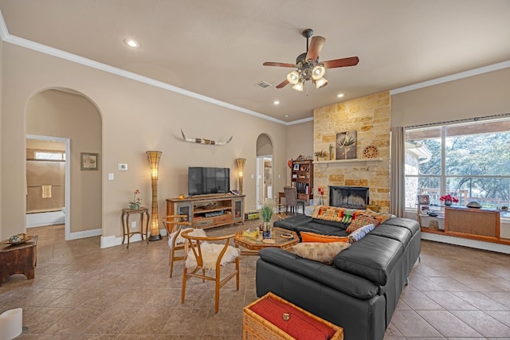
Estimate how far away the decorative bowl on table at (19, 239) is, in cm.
260.4
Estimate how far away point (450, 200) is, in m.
4.12
